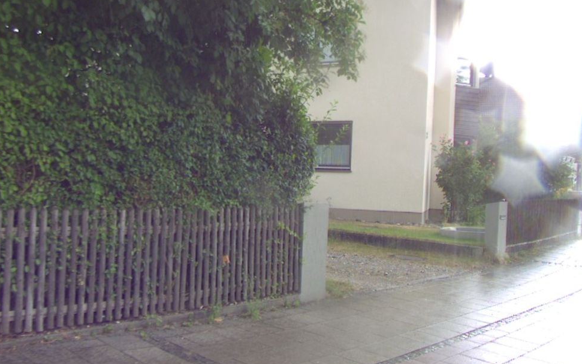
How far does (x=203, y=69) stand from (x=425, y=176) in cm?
1157

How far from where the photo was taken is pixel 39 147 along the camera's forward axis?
5.19 meters

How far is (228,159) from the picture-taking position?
6408 millimetres

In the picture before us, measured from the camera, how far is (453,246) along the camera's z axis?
40.8ft

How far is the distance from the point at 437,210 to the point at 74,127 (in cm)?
1709

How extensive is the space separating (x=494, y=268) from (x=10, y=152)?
8.73 m

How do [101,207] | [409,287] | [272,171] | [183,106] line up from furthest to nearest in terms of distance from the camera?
[409,287] → [272,171] → [183,106] → [101,207]

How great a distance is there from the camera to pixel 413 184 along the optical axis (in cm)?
1695

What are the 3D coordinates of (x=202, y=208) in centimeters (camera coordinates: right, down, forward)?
(-89, 25, 592)

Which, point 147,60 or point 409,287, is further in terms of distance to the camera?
point 409,287

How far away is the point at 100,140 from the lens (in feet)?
16.7

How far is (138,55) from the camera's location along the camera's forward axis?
218 inches

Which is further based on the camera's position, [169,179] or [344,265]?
[344,265]

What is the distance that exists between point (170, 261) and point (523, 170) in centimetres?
1780

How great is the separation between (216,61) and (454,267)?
6.24 m

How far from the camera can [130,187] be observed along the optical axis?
5.46 m

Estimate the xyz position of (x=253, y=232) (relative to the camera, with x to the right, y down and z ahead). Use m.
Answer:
(-0.41, 0.53, 6.54)

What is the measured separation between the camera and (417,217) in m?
16.9

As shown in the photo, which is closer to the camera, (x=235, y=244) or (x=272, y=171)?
(x=235, y=244)

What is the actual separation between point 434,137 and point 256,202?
48.4 feet

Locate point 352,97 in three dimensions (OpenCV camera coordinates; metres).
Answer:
(1.69, -2.31, 17.41)

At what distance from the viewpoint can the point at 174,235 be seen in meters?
5.66

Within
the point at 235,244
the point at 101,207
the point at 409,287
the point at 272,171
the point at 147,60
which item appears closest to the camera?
the point at 101,207
